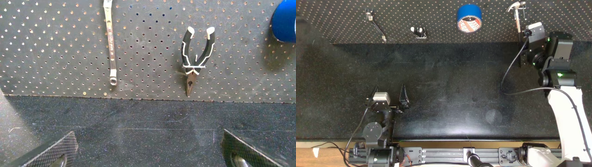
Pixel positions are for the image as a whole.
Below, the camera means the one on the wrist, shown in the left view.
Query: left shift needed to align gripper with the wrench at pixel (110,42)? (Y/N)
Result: Y
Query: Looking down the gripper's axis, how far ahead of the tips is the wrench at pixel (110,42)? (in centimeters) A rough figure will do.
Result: 24
